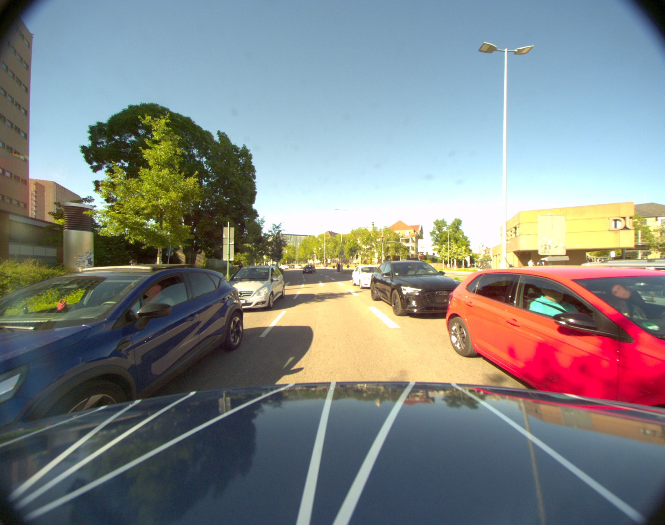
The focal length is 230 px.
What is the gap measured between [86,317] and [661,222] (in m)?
128

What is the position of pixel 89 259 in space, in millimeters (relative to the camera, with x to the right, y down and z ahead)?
(-11526, -279, 11036)

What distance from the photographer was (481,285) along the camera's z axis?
3.50 meters

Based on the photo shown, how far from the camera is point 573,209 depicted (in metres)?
25.8

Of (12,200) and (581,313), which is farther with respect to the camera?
(12,200)

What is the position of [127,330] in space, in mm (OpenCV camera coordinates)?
(-1968, 619, 2230)

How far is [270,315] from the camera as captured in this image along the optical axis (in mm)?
7909

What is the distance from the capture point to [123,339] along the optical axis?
218 centimetres

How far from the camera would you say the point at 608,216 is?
80.6 feet

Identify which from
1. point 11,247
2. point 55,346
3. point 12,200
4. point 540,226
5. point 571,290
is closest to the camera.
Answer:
point 55,346

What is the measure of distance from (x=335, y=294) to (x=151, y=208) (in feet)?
29.2

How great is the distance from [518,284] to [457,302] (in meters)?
1.18

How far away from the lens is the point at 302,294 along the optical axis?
44.6 ft

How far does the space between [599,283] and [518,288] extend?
2.74ft

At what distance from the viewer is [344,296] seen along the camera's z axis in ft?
39.5

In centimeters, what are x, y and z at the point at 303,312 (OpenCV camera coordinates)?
(-110, 169, 838)

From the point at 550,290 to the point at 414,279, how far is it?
197 inches

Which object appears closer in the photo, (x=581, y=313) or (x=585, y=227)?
(x=581, y=313)

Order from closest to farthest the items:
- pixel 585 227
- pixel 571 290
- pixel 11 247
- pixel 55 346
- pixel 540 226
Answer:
pixel 55 346, pixel 571 290, pixel 540 226, pixel 11 247, pixel 585 227

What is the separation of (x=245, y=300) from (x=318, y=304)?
3.19 metres

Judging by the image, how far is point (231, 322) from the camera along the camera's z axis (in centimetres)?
431

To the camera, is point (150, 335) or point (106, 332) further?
point (150, 335)

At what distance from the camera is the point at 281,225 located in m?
31.3
